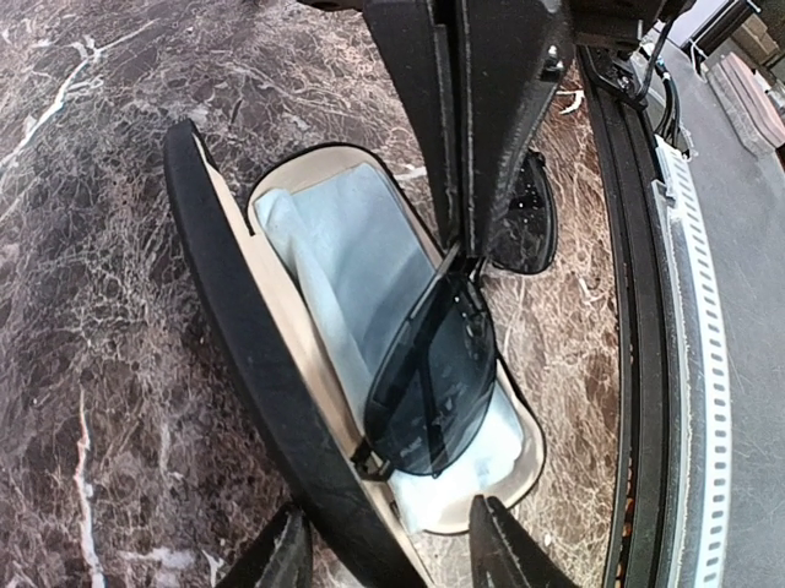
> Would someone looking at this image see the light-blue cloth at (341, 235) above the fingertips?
Yes.
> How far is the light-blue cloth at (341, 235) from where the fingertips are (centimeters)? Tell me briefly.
The light-blue cloth at (341, 235) lies roughly 10.2cm from the fingertips.
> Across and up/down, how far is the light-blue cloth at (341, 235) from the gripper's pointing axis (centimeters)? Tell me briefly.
You'd move 1.8cm to the left and 4.4cm up.
